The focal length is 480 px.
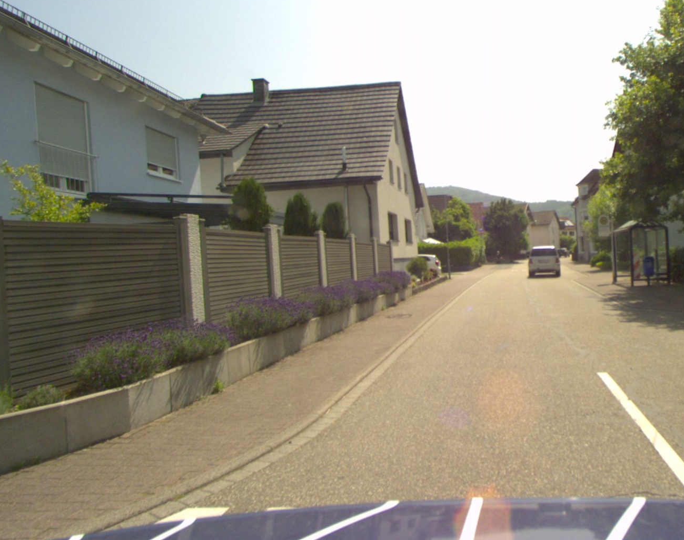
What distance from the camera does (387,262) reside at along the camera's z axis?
17.2m

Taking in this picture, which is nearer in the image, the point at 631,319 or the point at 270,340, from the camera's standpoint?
the point at 270,340

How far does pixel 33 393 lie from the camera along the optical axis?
18.1 ft

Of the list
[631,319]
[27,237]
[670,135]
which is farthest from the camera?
[670,135]

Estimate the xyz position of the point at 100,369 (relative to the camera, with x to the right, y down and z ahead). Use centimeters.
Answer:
(-210, 92, 529)

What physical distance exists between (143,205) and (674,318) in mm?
13527

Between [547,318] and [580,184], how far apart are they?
133 ft

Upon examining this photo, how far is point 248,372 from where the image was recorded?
22.8 ft

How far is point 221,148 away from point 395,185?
7.05 m

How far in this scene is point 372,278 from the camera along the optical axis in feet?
50.2

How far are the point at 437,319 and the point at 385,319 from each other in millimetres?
1320

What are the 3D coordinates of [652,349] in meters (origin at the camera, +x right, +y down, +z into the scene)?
(4.96, 1.31, 6.75)

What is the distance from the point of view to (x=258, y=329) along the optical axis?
7.38m

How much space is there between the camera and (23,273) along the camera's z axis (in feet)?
18.0

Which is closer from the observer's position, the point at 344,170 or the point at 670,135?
the point at 670,135

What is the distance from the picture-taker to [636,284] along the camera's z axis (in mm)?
17193

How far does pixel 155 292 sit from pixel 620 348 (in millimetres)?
6755

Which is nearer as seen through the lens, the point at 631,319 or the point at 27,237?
the point at 27,237

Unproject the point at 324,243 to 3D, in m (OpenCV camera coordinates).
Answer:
(-0.26, -0.62, 11.60)

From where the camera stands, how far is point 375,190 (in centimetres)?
1880

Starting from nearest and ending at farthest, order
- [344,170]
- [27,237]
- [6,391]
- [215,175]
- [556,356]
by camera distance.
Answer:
[6,391], [27,237], [556,356], [344,170], [215,175]

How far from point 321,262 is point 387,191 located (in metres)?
10.0

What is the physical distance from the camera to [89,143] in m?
12.7
